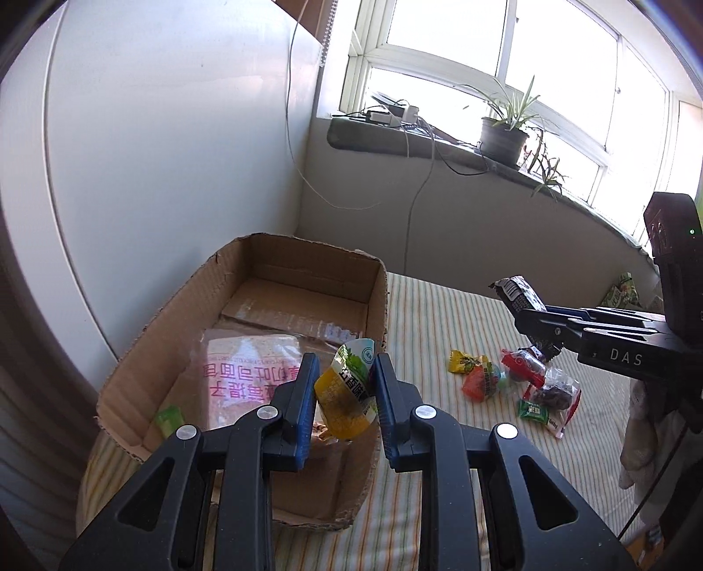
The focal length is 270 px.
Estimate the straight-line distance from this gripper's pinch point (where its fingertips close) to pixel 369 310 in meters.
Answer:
0.164

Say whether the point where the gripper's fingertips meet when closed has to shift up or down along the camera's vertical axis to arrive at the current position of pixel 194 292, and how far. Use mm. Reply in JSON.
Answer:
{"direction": "up", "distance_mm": 34}

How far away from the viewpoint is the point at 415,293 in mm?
357

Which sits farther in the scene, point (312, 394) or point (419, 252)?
point (419, 252)

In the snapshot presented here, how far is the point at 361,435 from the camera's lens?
159 mm

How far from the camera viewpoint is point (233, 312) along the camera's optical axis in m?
0.264

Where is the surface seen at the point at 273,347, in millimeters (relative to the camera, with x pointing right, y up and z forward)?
(-57, -44, 205)

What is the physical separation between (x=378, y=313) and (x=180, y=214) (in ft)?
0.727

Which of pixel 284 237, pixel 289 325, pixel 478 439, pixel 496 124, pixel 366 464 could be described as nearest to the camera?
pixel 478 439

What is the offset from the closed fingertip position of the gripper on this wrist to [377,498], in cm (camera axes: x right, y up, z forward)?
(2.2, -11.3, 2.0)

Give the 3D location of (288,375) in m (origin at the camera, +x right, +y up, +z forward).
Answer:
(-0.042, -0.061, 0.187)

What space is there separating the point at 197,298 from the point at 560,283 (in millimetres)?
979

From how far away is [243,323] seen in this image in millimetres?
260

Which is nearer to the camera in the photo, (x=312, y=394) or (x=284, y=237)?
(x=312, y=394)

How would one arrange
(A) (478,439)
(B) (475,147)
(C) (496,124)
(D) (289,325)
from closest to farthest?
1. (A) (478,439)
2. (D) (289,325)
3. (C) (496,124)
4. (B) (475,147)

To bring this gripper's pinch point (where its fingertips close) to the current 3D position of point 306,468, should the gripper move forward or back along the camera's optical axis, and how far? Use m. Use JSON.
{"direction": "forward", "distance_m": 0.027}

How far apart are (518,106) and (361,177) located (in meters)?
0.511

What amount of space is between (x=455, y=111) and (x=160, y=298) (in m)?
1.463

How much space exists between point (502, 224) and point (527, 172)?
169mm

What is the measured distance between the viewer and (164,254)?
219mm

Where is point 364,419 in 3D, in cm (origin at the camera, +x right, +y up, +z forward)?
(0.8, -5.6, 10.9)

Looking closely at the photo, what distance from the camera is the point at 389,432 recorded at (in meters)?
0.073

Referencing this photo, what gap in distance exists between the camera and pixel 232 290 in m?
0.283

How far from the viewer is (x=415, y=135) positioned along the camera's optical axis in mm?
552

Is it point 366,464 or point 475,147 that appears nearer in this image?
point 366,464

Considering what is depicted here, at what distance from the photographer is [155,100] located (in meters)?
0.134

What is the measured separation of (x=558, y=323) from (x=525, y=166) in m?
0.659
